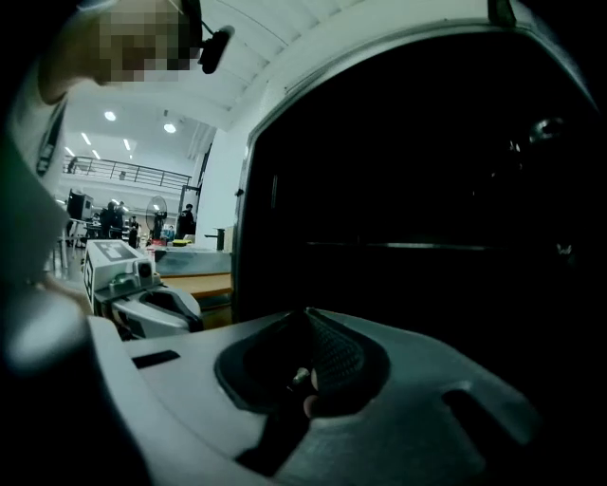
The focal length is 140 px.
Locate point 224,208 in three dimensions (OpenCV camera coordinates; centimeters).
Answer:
(-79.8, -31.4, 130.3)

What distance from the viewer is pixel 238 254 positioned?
0.177 meters

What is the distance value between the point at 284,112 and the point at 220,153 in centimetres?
244.6

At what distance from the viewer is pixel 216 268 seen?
0.789 m

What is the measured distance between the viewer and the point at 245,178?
19.3 cm

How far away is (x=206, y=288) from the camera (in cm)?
54.1

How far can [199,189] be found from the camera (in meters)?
4.367

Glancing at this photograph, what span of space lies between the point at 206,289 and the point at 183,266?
281 millimetres

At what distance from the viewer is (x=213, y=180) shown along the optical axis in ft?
6.040

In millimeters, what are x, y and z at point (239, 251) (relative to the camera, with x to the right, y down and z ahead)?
(-85, 15, 177)

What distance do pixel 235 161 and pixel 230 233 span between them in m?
0.796

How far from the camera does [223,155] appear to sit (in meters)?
1.694

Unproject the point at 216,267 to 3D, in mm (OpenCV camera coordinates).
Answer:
(-536, 167, 790)

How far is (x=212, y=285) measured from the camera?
59.2cm

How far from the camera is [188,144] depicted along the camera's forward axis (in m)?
4.527

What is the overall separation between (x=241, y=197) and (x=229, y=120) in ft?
8.678
